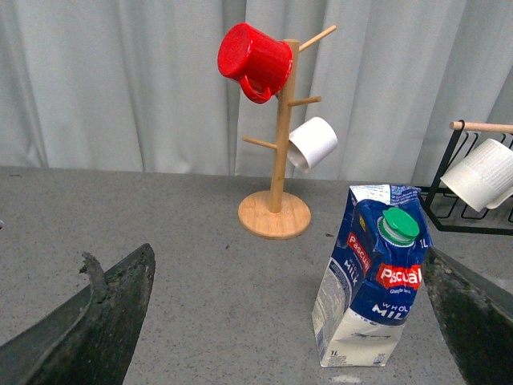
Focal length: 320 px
Query: From the camera's view, to which side is the milk displaced from the gripper, left or right?
Result: right
Query: If this photo were mirrored horizontally, would the wooden mug tree appear to the left or right of the milk?
Result: right
Query: Leaving out the nearer of the wooden mug tree and the milk to the camera, is the wooden mug tree the one left?
Result: yes
Query: With y measured upward from the image's bottom edge, is the y of the wooden mug tree less than the y of the red mug?
Result: yes
Query: If the gripper traveled in a straight line from the camera to each object, which trip would be longer, the wooden mug tree or the milk?
Result: the wooden mug tree
